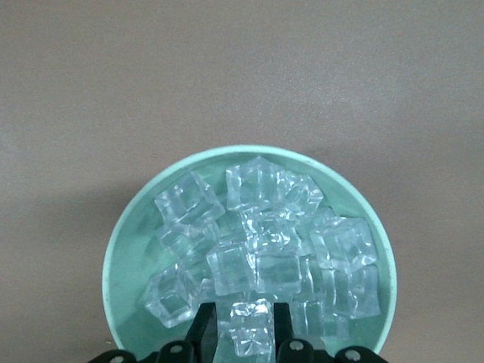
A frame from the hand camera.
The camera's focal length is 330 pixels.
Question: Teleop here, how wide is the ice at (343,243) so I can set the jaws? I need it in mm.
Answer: 27

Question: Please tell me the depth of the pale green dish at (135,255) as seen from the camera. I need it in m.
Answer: 0.16

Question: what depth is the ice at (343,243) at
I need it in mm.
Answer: 154

